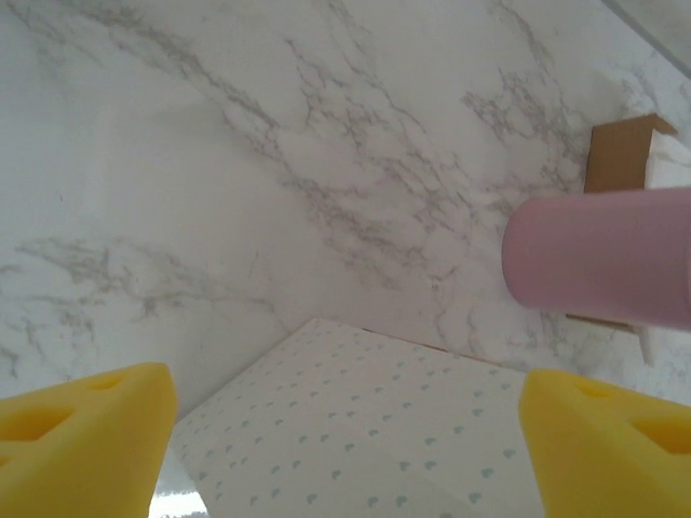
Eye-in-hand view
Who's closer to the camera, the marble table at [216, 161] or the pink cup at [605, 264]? marble table
